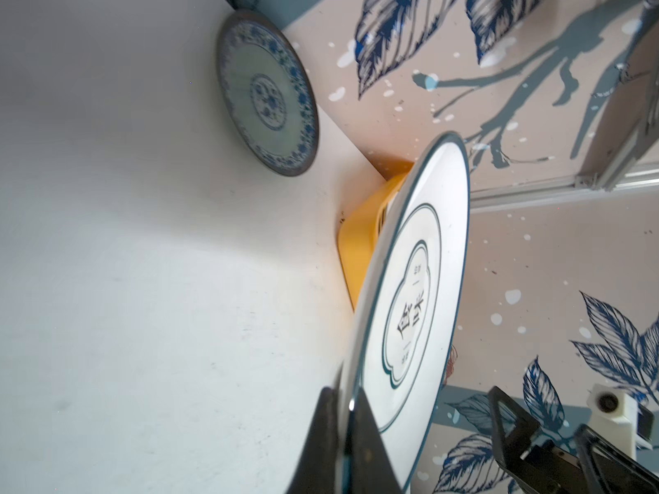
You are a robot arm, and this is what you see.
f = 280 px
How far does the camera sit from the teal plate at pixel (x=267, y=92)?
30 centimetres.
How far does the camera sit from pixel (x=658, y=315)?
49 centimetres.
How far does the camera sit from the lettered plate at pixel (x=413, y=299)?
14 centimetres.
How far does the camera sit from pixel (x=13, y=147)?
14 centimetres.
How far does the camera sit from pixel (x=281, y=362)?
30 centimetres.
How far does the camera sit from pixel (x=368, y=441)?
7 centimetres.
